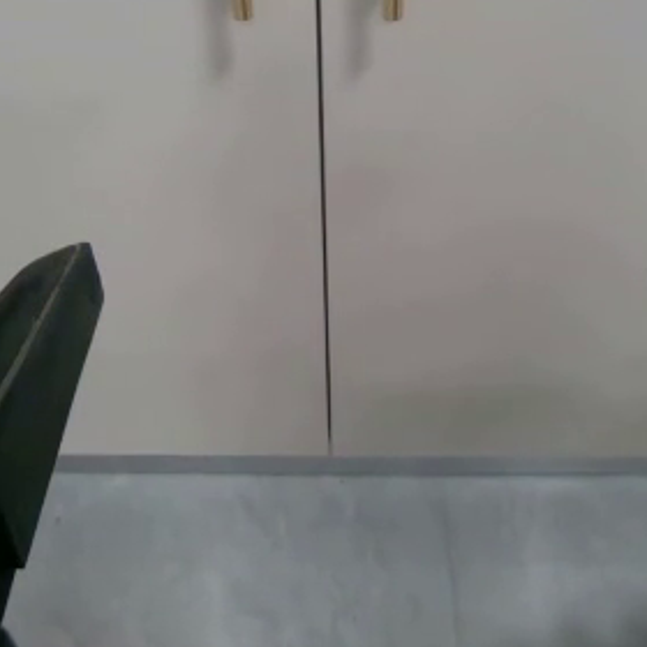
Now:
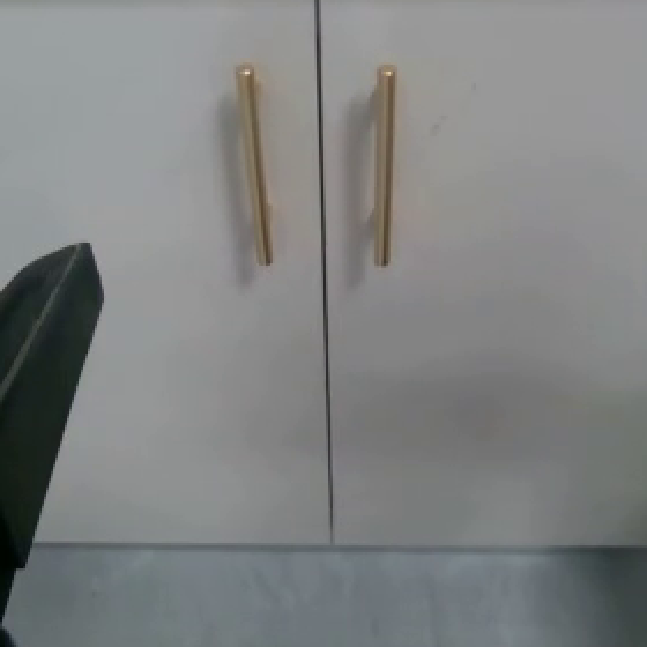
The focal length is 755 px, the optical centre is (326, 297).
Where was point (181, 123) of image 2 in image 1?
out of view
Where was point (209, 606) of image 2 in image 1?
[189, 533]
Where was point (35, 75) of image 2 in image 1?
out of view
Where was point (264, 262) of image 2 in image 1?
[242, 29]
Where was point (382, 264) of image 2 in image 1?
[392, 21]
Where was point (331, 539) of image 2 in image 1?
[329, 451]
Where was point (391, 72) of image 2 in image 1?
out of view
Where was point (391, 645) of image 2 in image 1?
[399, 575]
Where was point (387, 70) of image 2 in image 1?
out of view
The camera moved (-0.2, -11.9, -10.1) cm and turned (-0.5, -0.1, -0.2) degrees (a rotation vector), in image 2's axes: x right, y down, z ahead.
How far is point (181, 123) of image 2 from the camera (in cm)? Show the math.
Match in image 1: out of view, so can't triangulate
Depth ≈ 42.7 cm
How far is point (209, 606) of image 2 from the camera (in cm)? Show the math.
Match in image 1: (189, 533)
Lens distortion: small
Corrected for the turn = (189, 533) rotated by (0.5, 0.1, 0.2) degrees = (190, 525)
Shift in y = 525 - 606 = -81 px
Pixels from centre = 525 - 297 = 228 px
Depth = (focal length · move down - pixels from centre · move ahead) / shift = (755 · (-11.9) - 228 · (-10.1)) / (-81) = (-8984.5 - (-2302.8)) / (-81) = -6681.7 / (-81) = 82.5 cm
